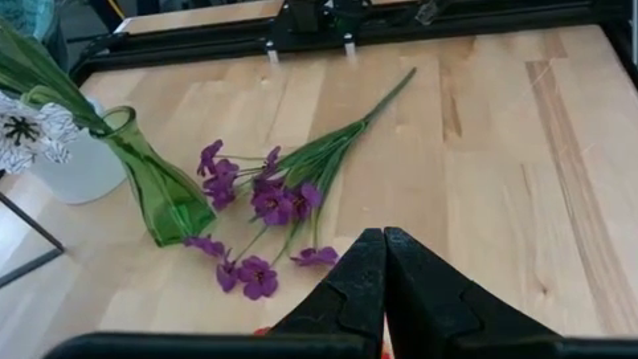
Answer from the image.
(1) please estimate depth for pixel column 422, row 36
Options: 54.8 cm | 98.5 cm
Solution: 54.8 cm
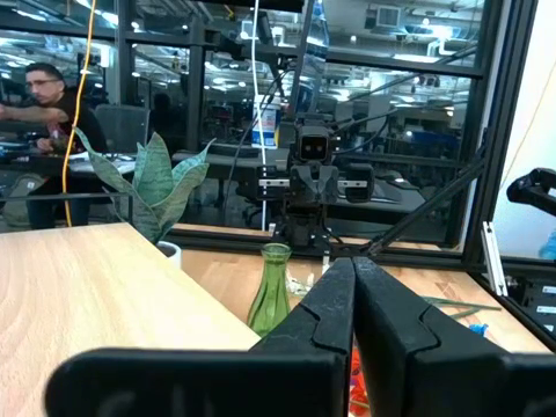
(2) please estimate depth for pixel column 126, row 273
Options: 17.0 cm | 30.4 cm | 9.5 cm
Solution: 30.4 cm
